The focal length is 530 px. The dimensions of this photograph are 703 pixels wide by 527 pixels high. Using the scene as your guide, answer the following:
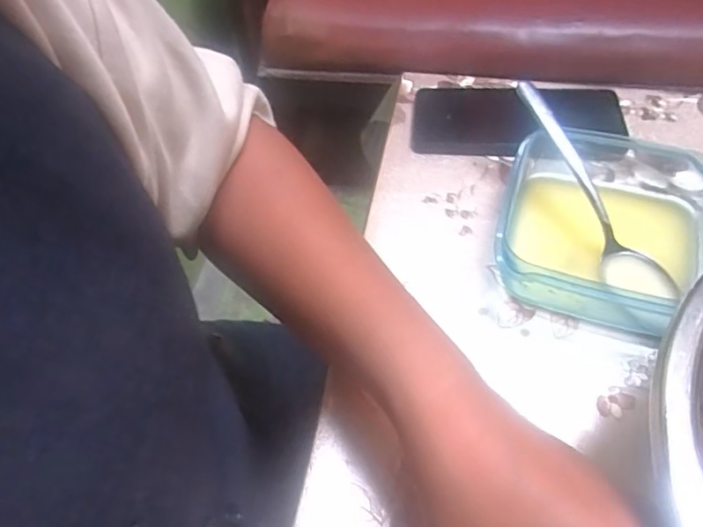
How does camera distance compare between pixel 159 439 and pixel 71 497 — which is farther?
pixel 159 439

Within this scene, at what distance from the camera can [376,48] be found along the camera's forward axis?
1084 mm

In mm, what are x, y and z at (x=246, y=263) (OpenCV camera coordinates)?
(-59, 0, 299)

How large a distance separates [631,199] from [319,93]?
90.6 cm

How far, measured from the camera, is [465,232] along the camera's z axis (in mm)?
373

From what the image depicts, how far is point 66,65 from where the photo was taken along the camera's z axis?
0.571 ft

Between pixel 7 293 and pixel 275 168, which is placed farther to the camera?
pixel 275 168

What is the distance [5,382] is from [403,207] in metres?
0.285

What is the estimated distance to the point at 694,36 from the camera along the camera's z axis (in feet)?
3.250

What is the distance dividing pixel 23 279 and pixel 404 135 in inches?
12.94

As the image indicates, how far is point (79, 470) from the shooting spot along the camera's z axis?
6.35 inches

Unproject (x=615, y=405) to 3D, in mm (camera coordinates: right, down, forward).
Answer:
(146, 79, 293)

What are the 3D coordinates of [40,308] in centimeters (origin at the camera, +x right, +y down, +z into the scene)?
(-9.4, 1.4, 16.1)

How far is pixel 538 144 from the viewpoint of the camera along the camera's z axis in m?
0.401

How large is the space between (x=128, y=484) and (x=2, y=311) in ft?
0.227

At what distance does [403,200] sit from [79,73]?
9.90 inches

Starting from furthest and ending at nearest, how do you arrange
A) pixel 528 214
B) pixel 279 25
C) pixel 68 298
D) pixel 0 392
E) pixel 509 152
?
pixel 279 25, pixel 509 152, pixel 528 214, pixel 68 298, pixel 0 392

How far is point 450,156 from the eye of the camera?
0.416 m

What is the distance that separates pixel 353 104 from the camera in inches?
46.05

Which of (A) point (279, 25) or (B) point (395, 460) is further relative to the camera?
(A) point (279, 25)

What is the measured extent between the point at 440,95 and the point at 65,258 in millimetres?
360

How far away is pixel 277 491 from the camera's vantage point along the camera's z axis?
356 mm

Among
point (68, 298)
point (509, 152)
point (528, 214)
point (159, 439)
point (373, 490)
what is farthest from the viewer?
point (509, 152)
